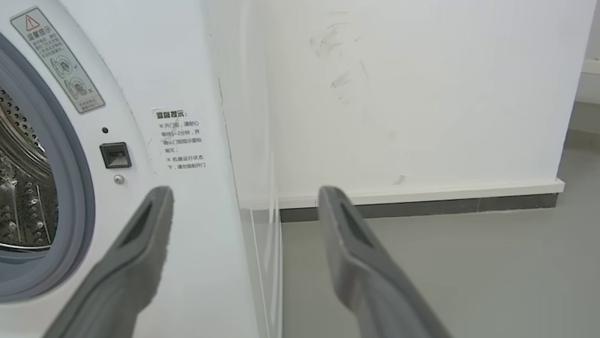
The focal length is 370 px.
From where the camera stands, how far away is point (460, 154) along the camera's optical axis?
0.959 m

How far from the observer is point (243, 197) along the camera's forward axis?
32.9cm

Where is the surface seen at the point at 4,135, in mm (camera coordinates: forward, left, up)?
(689, 617, 72)

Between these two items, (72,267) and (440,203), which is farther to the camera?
(440,203)

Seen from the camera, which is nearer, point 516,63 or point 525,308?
point 525,308

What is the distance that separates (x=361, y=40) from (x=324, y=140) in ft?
0.792

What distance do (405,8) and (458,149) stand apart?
352mm

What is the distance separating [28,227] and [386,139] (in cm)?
80.2

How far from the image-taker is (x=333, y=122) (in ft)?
3.025

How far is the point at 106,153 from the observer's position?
291 mm

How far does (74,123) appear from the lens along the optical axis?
28.1 centimetres

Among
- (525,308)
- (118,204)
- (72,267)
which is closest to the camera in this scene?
(118,204)

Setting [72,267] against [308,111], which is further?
[308,111]

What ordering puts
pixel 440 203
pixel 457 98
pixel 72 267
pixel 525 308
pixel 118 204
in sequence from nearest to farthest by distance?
pixel 118 204, pixel 72 267, pixel 525 308, pixel 457 98, pixel 440 203

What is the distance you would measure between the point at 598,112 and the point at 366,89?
1.026 m

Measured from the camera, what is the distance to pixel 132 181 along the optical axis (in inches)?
11.98

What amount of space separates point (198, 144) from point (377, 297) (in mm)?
215

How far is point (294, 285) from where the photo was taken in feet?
2.707

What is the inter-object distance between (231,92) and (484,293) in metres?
0.705

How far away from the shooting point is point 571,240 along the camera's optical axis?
2.978 feet

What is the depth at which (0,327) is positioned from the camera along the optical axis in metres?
0.391

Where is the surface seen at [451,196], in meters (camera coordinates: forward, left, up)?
(0.991, -0.372, -0.068)

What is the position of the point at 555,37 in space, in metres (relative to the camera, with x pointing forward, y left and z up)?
(0.853, -0.528, 0.275)
